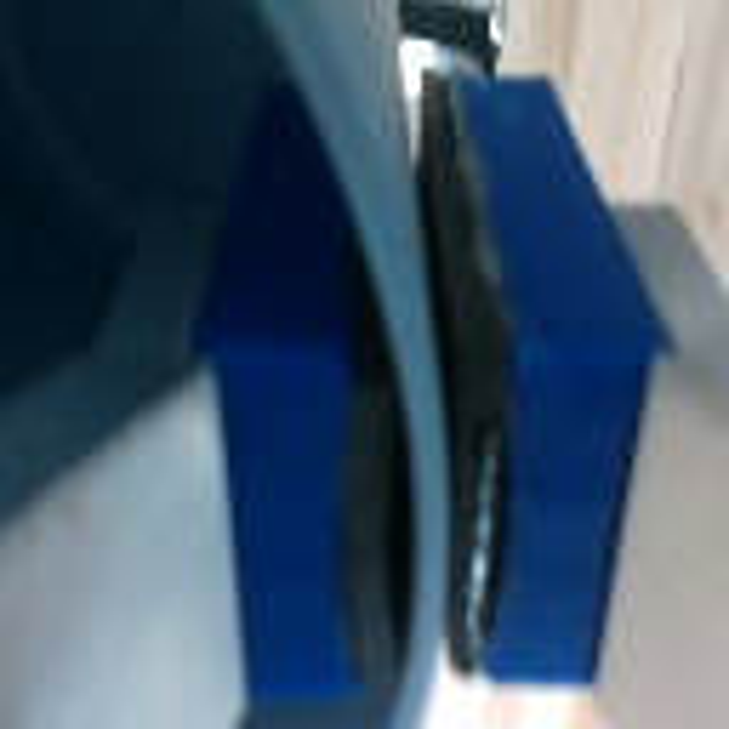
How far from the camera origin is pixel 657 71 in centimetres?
41.6

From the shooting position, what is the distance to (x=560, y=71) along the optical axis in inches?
15.88

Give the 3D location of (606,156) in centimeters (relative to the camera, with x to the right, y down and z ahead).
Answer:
(14.4, -9.3, 42.5)

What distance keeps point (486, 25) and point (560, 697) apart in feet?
1.24

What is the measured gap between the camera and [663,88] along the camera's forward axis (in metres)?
0.42

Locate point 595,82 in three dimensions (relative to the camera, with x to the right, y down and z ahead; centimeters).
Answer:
(13.3, -12.1, 40.9)

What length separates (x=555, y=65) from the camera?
1.317 feet

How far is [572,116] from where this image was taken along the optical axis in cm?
41.2

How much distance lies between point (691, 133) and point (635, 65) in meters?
0.05

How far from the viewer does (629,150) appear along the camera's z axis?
0.43 m

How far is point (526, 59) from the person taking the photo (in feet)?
1.30

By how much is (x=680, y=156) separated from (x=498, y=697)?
1.028 feet

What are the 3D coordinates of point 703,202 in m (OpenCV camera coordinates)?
(0.213, -0.076, 0.448)

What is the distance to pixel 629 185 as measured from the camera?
43.4 cm

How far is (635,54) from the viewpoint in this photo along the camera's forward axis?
410 mm
